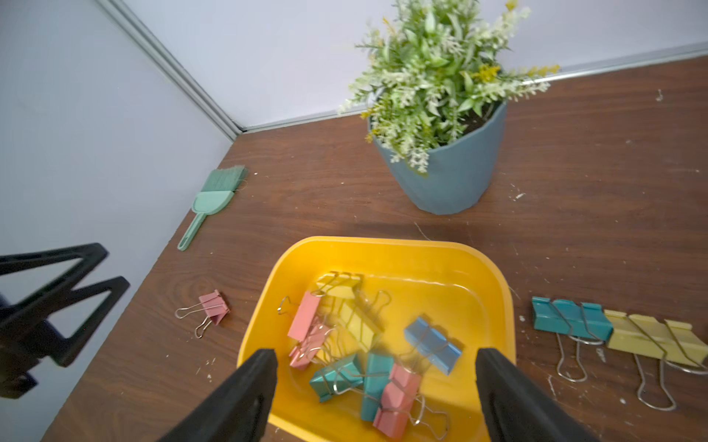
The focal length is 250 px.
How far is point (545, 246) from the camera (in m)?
0.261
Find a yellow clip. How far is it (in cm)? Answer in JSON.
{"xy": [655, 336], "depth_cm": 18.7}
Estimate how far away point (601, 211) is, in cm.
25.9
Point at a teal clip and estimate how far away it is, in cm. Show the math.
Location: (570, 317)
Edges: (569, 335), (574, 303)
Size in the image = √((574 − 569)² + (335 − 303)²) = 32 px
Real size ≈ 2.7 cm
Distance from the camera = focal length × real size ÷ size in the image = 250 × 2.7 ÷ 32 = 21.1 cm
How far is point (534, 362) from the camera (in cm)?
21.7
